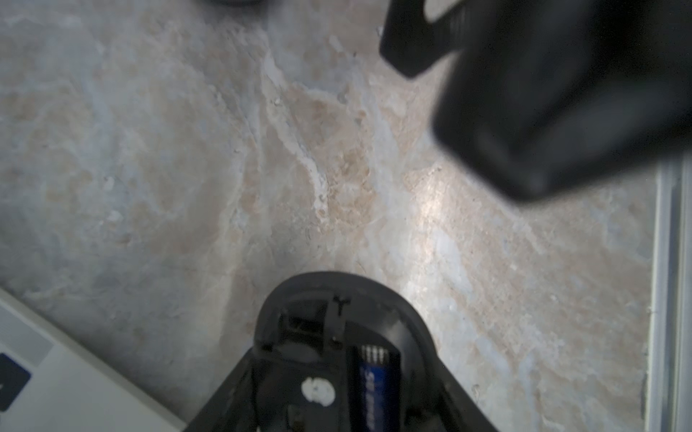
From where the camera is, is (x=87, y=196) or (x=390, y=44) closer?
(x=390, y=44)

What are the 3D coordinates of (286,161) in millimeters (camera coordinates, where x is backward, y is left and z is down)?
(-129, 29, -29)

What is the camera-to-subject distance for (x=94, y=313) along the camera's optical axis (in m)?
0.112

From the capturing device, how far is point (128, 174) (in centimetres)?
12.2

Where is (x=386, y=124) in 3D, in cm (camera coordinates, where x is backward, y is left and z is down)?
(-13.6, -2.6, -5.0)

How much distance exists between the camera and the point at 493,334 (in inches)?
4.96

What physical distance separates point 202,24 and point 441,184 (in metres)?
0.157

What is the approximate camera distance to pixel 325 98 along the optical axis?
5.32 inches

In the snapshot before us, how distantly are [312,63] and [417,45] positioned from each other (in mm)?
80

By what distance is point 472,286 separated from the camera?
128 mm

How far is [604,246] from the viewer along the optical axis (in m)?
0.138

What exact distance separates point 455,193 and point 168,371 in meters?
0.165

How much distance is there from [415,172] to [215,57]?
12.6 cm

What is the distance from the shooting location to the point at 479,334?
0.125 meters

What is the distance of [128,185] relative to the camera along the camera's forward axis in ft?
0.397

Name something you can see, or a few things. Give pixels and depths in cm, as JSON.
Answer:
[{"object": "battery", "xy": [373, 373], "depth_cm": 6.3}]

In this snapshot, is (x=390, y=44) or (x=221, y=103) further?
(x=221, y=103)
